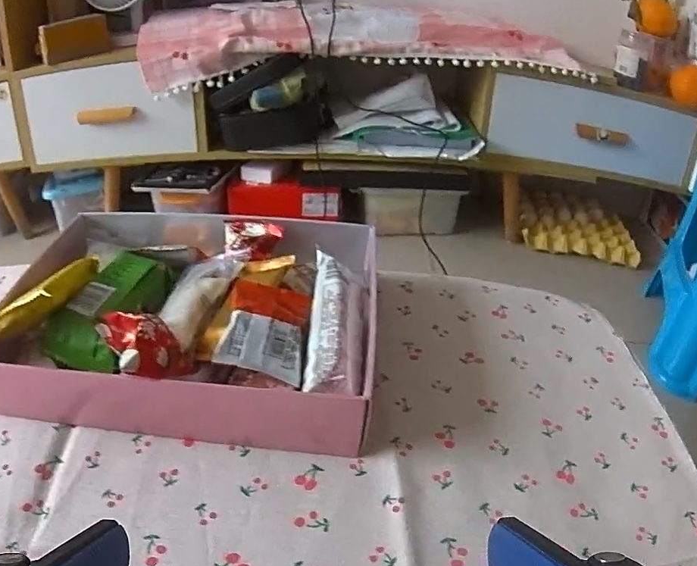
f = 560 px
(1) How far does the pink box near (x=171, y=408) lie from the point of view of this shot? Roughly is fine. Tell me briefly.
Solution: Close to 29 cm.
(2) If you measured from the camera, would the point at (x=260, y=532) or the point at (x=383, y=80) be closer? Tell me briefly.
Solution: the point at (x=260, y=532)
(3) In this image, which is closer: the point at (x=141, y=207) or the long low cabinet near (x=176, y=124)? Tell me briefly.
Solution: The long low cabinet near (x=176, y=124) is in front.
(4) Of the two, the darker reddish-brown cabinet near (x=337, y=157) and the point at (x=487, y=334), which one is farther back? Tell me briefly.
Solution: I can't see the darker reddish-brown cabinet here.
